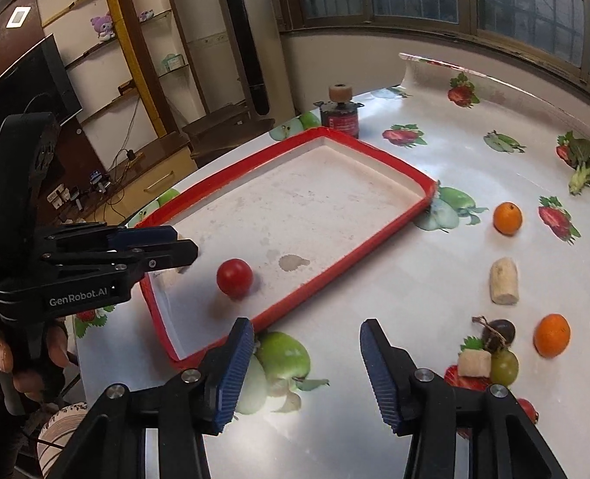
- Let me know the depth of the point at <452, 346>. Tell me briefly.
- About 6.6 in.
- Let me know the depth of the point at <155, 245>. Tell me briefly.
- About 6.0 in.
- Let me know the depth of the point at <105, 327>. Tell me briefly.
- About 9.1 in.
